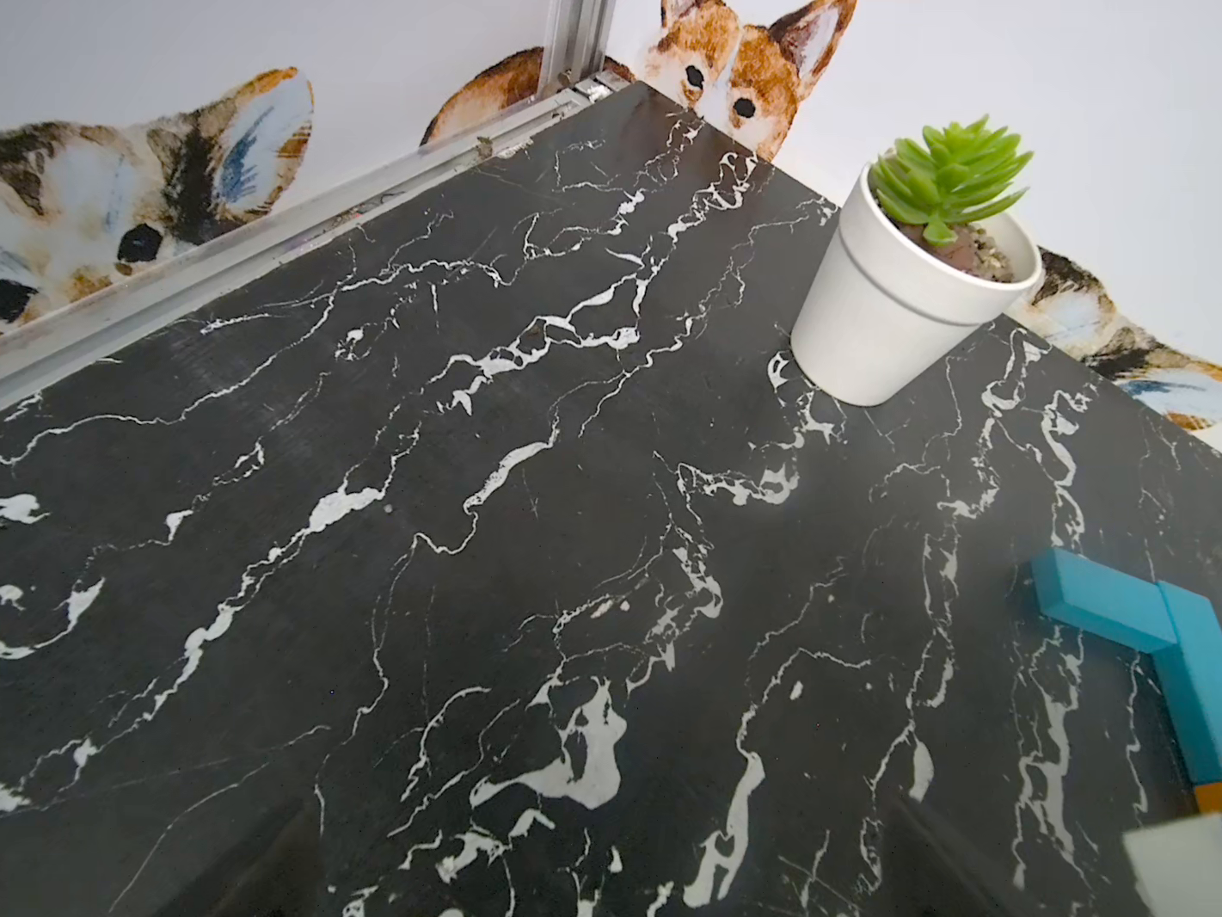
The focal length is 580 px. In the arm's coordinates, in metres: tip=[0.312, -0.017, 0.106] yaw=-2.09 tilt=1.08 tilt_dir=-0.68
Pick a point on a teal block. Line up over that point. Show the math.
Teal block: pixel (1110, 604)
Going straight down, the gripper lands at: (513, 867)
Offset right in the picture ≈ 0.268 m
Offset up in the picture ≈ 0.101 m
Picture right, in the arm's axes = (cos(yaw), sin(yaw)) = (cos(-2.09), sin(-2.09)) = (-0.496, -0.868)
Picture up, in the arm's axes = (-sin(yaw), cos(yaw)) = (0.868, -0.496)
Move = offset right × picture right + offset up × picture up = 0.268 × (-0.496, -0.868) + 0.101 × (0.868, -0.496) = (-0.045, -0.283) m
New position = tip + move = (0.312, -0.017) + (-0.045, -0.283) = (0.267, -0.300) m
Length of the move = √((-0.045)² + (-0.283)²) = 0.287 m
Lined up already (within 0.02 m)? 0.287 ≥ 0.02, so no
